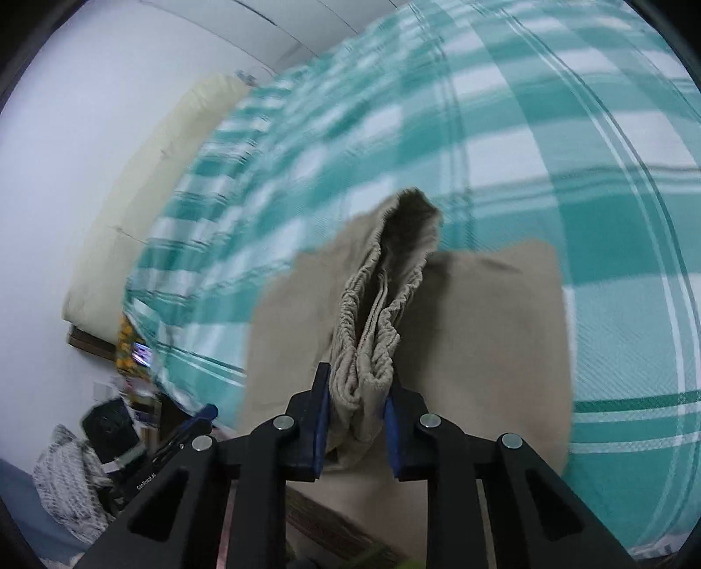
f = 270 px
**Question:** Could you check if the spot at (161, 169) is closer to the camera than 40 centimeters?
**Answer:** no

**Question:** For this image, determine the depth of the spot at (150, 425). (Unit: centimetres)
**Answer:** about 85.5 centimeters

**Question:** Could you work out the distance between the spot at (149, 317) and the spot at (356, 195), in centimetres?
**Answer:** about 78.2 centimeters

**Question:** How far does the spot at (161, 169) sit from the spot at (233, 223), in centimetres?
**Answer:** about 70.5 centimeters

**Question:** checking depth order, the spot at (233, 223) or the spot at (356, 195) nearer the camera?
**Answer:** the spot at (356, 195)

